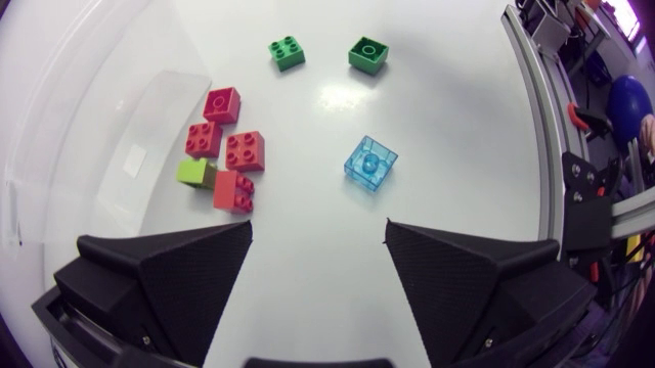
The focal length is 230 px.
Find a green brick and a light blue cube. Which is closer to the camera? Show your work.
Green brick: at (366, 55), depth ≈ 21.5 cm
Light blue cube: at (372, 159), depth ≈ 17.9 cm
Comparison: 17.9 < 21.5
Answer: light blue cube
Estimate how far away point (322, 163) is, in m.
0.204
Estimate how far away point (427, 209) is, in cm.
18.1
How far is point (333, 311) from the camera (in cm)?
16.4
